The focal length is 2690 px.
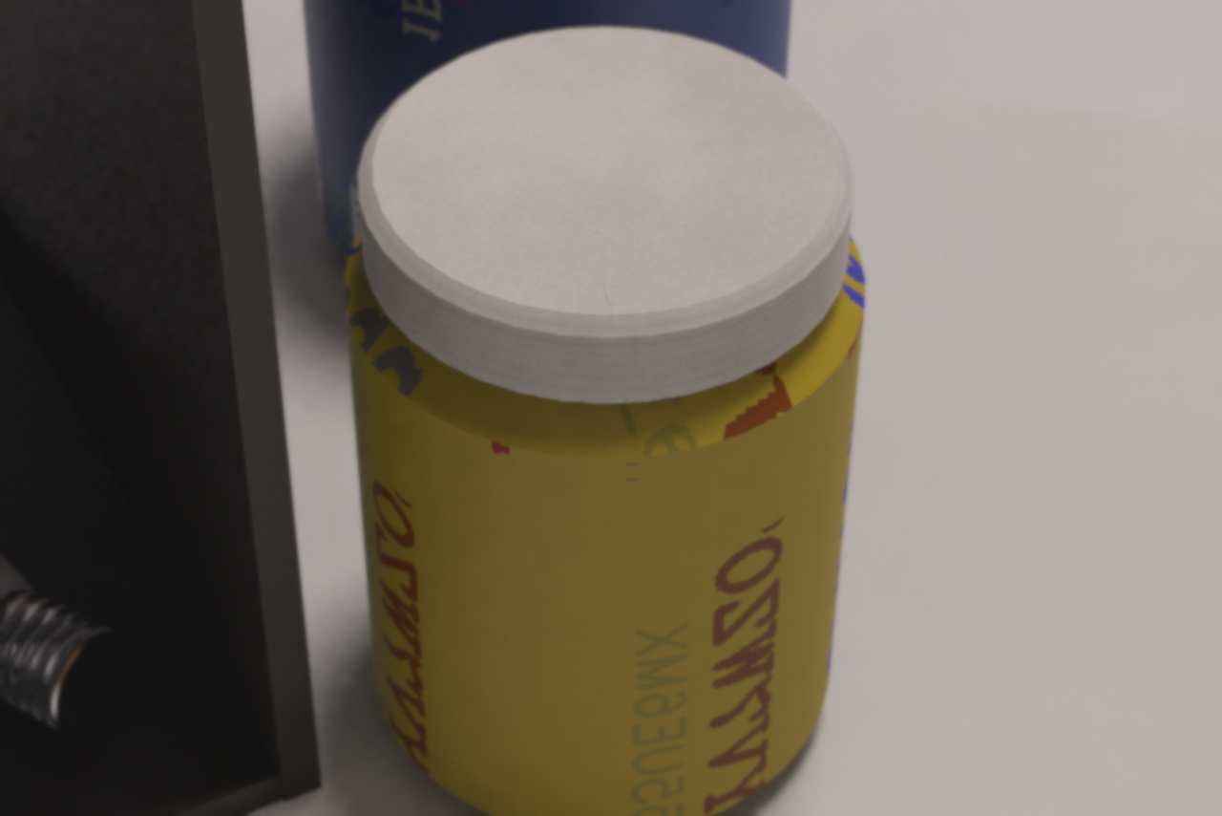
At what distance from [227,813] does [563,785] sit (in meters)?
0.053

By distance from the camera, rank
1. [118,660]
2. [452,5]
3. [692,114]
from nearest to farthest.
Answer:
[692,114]
[118,660]
[452,5]

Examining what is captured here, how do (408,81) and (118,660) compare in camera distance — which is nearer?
(118,660)

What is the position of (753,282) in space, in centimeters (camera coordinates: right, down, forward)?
(1.8, -1.6, 33.9)

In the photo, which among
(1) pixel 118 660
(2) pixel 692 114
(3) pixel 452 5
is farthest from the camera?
(3) pixel 452 5

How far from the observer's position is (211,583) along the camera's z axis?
0.406m

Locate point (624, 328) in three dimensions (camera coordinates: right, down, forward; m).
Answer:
(0.002, -0.010, 0.334)

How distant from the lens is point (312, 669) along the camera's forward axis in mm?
428

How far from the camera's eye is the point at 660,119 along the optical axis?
364 millimetres

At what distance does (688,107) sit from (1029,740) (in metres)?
0.120

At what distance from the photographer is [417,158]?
0.357 metres

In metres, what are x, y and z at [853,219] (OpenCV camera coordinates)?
(0.046, -0.036, 0.513)

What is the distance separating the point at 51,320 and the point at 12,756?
0.084m

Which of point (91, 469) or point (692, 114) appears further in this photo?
point (91, 469)

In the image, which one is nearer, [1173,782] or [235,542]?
[235,542]

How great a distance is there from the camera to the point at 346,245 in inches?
19.30

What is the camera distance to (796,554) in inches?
14.72

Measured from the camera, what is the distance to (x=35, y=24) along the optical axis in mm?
391

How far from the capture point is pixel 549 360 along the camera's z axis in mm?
338

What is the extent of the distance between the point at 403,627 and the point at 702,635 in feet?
0.149

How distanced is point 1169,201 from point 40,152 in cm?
22.0

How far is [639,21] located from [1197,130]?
149mm

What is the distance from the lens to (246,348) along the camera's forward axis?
347mm
